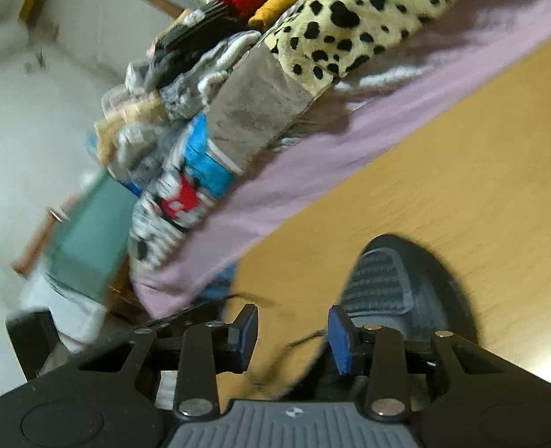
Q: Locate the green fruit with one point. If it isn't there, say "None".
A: None
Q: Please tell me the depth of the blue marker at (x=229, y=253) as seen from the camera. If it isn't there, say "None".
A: None
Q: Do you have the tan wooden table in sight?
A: yes
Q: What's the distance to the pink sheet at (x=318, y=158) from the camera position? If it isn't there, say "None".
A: 49.4 cm
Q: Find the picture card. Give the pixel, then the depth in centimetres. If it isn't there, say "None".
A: None
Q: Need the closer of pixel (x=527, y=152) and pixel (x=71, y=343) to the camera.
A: pixel (x=527, y=152)
